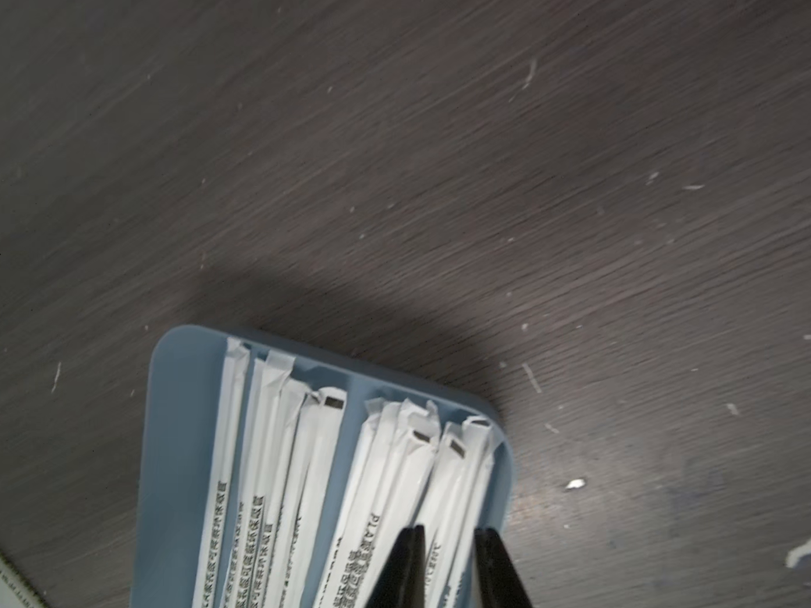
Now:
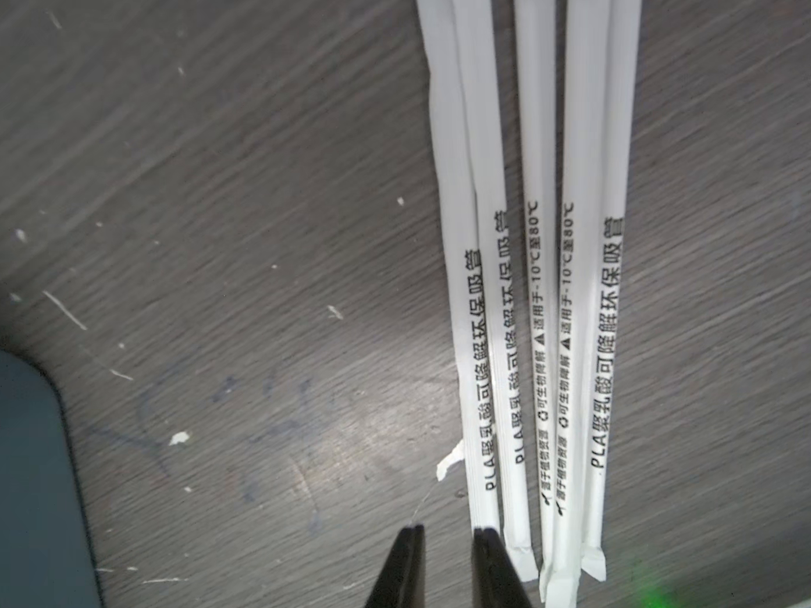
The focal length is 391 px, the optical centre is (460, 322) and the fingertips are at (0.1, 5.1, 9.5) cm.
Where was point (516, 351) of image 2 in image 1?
out of view
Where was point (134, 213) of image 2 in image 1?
[605, 322]
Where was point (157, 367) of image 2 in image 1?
[580, 427]
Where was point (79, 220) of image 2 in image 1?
[566, 322]
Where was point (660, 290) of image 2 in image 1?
out of view
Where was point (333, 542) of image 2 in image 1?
[673, 603]
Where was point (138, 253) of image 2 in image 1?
[597, 347]
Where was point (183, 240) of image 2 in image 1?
[633, 343]
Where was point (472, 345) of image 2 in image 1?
out of view
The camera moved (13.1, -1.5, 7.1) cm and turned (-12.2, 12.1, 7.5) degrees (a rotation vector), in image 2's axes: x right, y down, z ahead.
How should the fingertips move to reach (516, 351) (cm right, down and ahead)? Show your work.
Same point in image 1: out of view, so can't triangulate
Depth: about 14.2 cm
Right of the camera = (x - centre x) * depth / focal length = (516 - 460) * 14.2 / 391 = 2.0 cm
Down from the camera = (y - centre y) * depth / focal length = (351 - 322) * 14.2 / 391 = 1.1 cm
From the fingertips = (right, down, depth) - fingertips = (2.0, 1.1, 14.2) - (0.1, 5.1, 9.5) = (1.9, -4.0, 4.7) cm
Is that point where the fingertips would close? no
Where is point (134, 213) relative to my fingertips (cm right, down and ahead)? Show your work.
Same point in image 1: (605, 322)
Lens distortion: small
Without the rotation = (605, 322) rotated by (12.2, -12.1, -7.5) degrees = (513, 226)
Parallax in x = 513 - 134 = 379 px
Pixels from centre = 513 - 460 = 53 px
Depth = (focal length * move right - pixels from centre * move ahead) / parallax = (391 * 13.1 - 53 * 7.1) / 379 = (5122.1 - 376.3) / 379 = 4745.8 / 379 = 12.5 cm
Right of the camera: about -10.4 cm
Down from the camera: about -3.3 cm
From the fingertips = (right, down, depth) - fingertips = (-10.4, -3.3, 12.5) - (0.1, 5.1, 9.5) = (-10.5, -8.4, 3.0) cm
Is that point where the fingertips would close? no
